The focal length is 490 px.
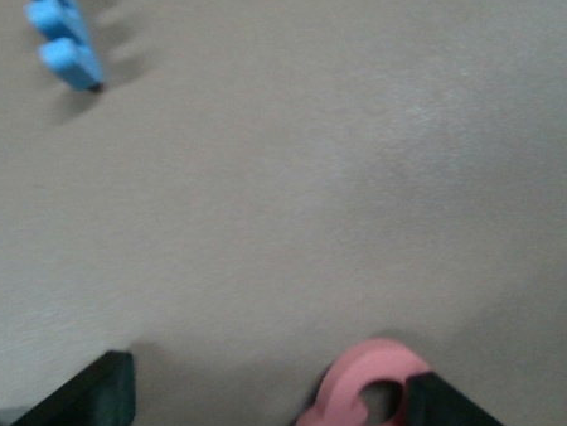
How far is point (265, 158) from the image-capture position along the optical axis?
5.92 inches

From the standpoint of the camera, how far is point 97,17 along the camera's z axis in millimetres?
160

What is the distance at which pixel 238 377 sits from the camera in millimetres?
143

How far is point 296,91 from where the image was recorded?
15.2 cm

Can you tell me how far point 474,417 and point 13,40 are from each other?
0.17 meters

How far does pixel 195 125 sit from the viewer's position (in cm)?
15.3

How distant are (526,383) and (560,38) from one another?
0.352ft

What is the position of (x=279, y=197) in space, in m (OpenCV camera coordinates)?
(-0.001, -0.005, 0.149)

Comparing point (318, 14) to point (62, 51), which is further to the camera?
point (318, 14)

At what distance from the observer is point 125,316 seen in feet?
0.48

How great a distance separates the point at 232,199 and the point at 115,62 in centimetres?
6.0

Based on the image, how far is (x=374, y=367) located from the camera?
0.13 metres

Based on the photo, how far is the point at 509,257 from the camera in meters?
0.14

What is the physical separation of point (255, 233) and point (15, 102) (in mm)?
88

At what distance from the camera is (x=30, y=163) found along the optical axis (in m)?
0.15

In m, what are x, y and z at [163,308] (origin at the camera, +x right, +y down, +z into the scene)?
(-0.035, 0.028, 0.147)

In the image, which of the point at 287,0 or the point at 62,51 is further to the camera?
the point at 287,0

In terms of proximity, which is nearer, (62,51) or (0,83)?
(62,51)

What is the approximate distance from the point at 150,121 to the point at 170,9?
39 mm

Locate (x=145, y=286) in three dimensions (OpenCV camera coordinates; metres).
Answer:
(-0.040, 0.022, 0.148)

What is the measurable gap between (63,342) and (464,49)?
0.496ft
